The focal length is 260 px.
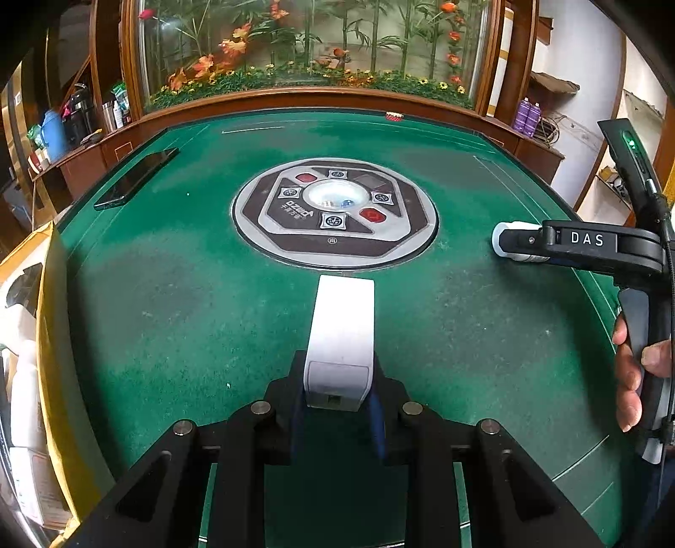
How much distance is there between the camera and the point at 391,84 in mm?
928

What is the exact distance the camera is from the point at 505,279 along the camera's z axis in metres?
0.179

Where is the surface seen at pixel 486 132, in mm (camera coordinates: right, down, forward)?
(810, -839, 1000)

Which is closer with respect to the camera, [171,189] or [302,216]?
[302,216]

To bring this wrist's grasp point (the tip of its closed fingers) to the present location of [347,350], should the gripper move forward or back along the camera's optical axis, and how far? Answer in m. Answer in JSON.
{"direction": "back", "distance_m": 0.040}

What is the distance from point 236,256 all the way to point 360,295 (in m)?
0.112

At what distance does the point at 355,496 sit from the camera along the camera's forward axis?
89 millimetres

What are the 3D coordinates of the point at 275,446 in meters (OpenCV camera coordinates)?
(-0.016, 0.044, 0.063)

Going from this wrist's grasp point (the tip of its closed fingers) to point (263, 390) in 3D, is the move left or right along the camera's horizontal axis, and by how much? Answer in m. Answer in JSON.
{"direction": "left", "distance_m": 0.035}

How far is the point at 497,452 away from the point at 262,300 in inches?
5.62

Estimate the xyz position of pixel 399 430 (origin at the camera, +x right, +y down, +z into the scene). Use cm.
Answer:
(2.0, 4.2, 6.8)

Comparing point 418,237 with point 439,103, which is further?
point 439,103

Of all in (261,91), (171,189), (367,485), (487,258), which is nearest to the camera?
(367,485)

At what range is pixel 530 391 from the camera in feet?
0.391

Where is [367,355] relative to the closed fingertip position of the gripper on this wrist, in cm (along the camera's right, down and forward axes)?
(1.2, -1.2, -4.0)

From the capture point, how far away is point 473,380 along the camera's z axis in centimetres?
12.6

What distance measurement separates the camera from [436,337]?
144 millimetres

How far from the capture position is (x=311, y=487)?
9.1cm

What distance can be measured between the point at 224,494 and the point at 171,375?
10.2cm

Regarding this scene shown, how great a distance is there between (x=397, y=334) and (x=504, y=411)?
0.082 meters

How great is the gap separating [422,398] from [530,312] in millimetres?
120

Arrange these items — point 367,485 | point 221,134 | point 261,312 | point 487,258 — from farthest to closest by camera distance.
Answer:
point 221,134 → point 487,258 → point 261,312 → point 367,485

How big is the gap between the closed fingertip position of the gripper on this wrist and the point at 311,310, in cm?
3.4

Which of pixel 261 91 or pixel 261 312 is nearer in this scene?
pixel 261 312

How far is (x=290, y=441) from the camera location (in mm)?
65

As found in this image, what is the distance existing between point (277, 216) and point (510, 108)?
1582 millimetres

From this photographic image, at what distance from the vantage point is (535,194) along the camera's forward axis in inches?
12.31
